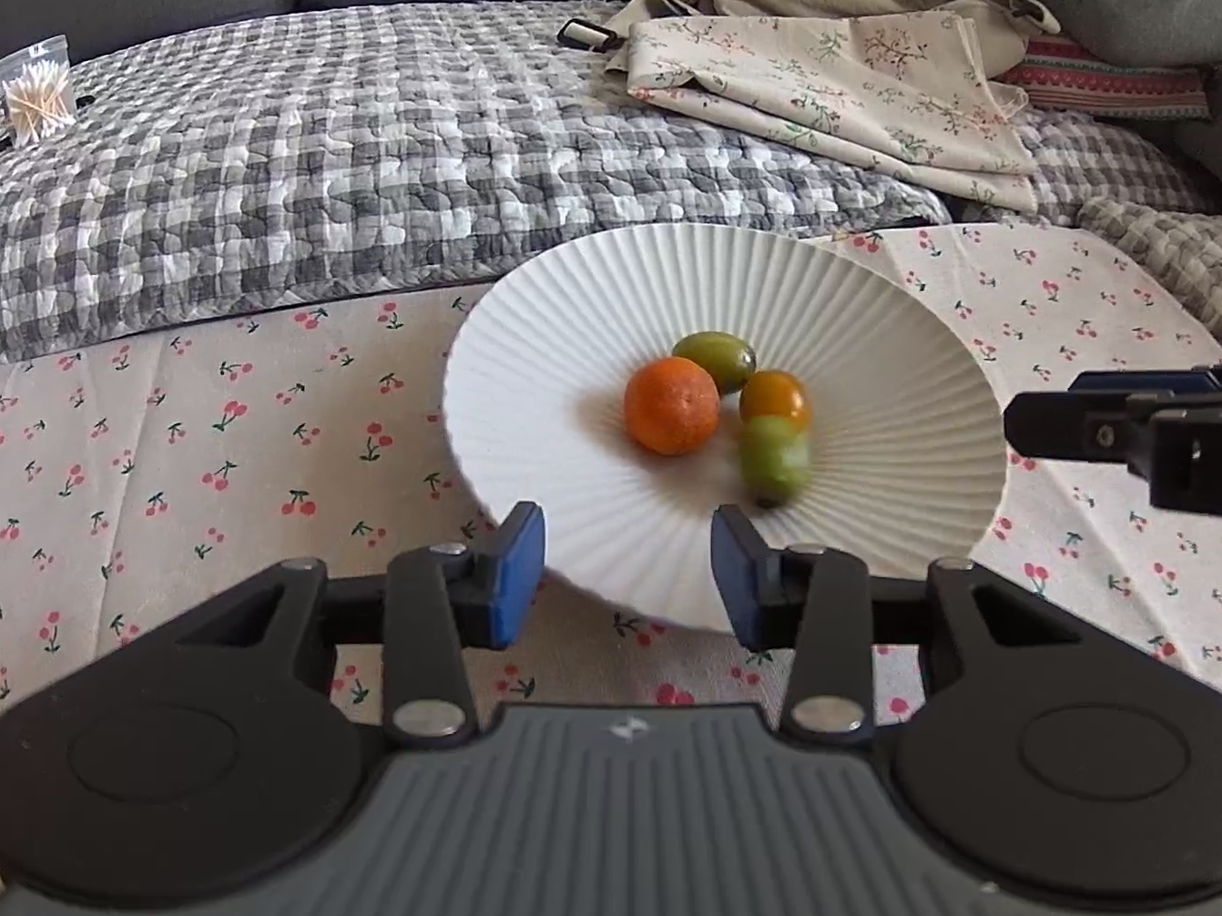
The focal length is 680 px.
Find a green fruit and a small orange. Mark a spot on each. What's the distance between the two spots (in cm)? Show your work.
Green fruit: at (725, 357), depth: about 27.2 cm
Small orange: at (674, 402), depth: about 24.8 cm
Gap across the image: about 2.8 cm
Depth gap = 27.2 - 24.8 = 2.4 cm
Distance = sqrt(gap across the image^2 + depth gap^2) = sqrt(2.8^2 + 2.4^2) = 3.7 cm
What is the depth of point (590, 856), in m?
0.043
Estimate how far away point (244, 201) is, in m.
0.316
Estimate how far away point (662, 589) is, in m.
0.185
